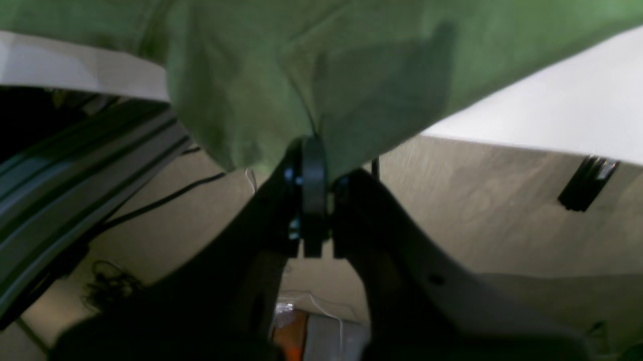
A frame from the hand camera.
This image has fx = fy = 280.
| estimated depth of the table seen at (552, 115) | 4.4 inches |
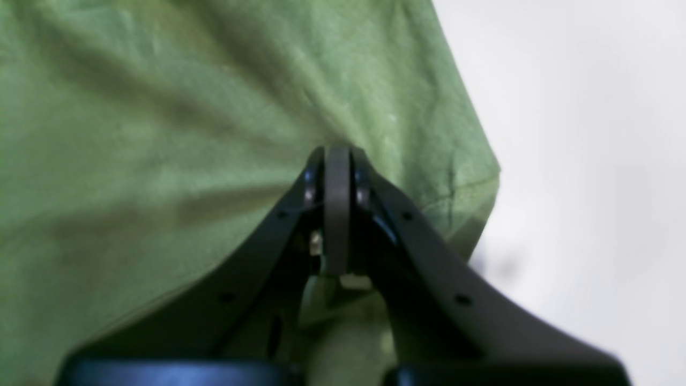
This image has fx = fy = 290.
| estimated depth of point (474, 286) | 2.4 inches |
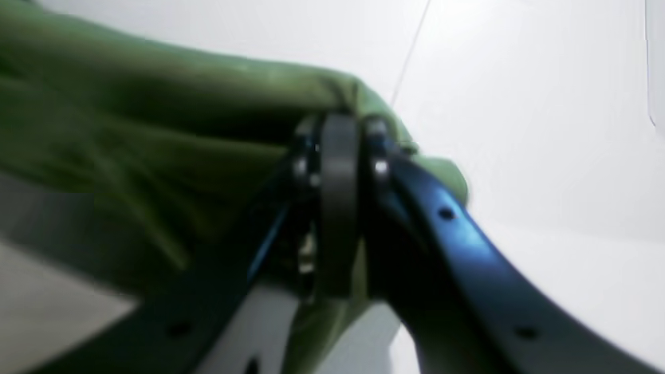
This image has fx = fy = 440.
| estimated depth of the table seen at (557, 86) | 18.2 inches |
